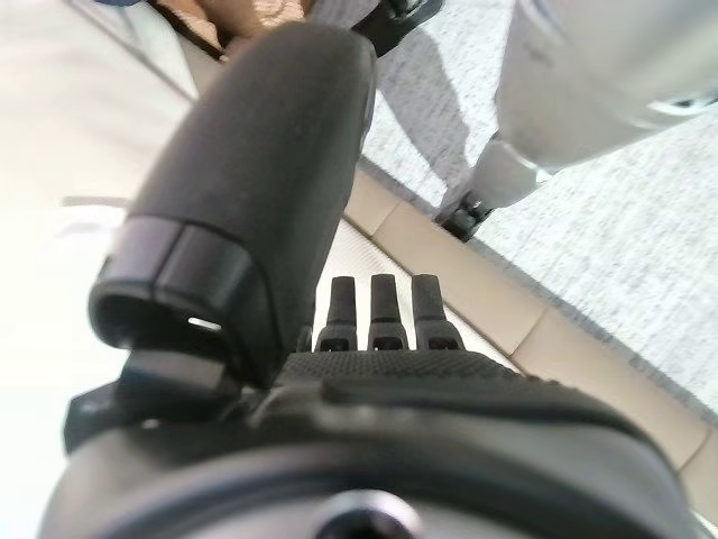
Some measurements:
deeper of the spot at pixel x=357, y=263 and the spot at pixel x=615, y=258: spot at pixel x=615, y=258
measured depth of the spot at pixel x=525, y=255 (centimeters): 58
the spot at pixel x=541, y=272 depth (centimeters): 58
